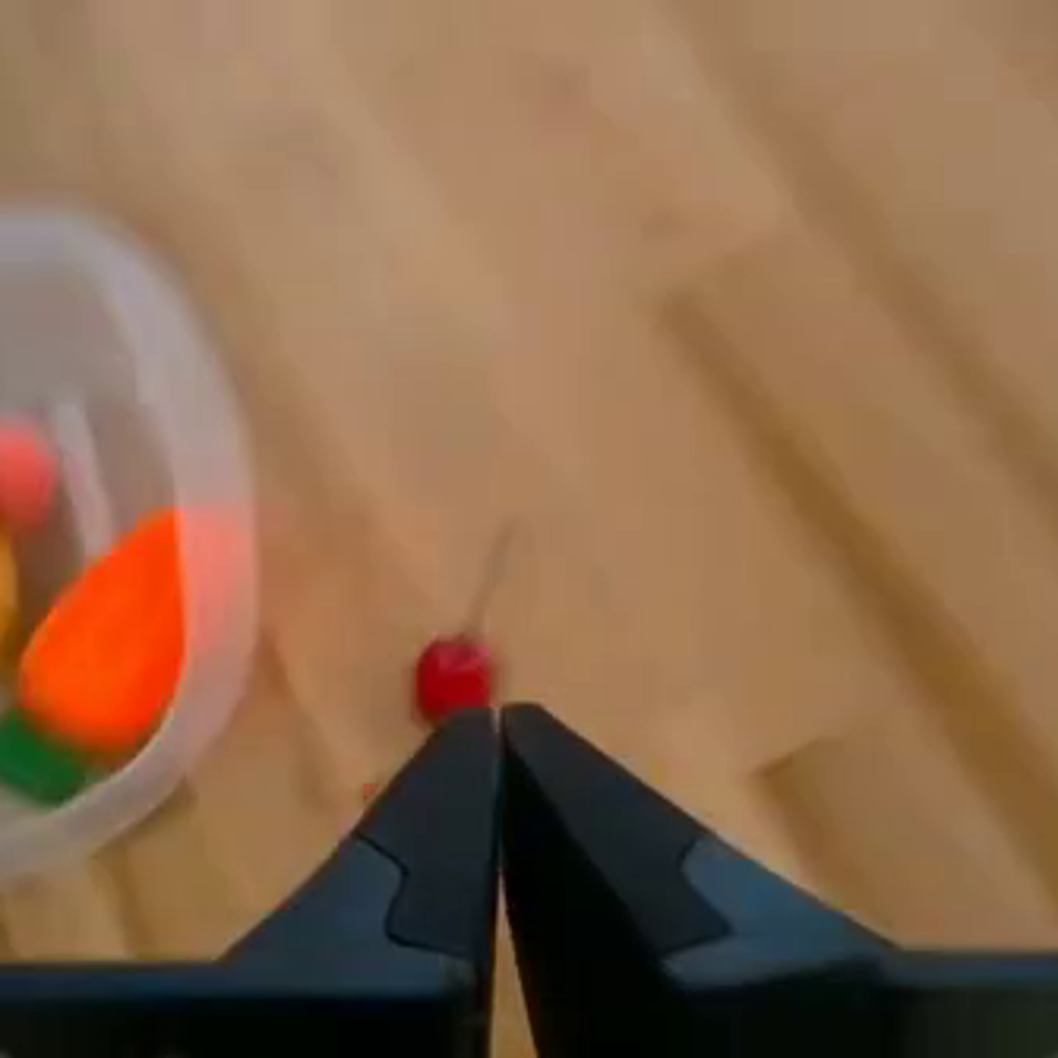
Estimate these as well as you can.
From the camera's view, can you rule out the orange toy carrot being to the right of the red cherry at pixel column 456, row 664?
Yes.

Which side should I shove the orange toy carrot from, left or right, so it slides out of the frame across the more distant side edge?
Left.

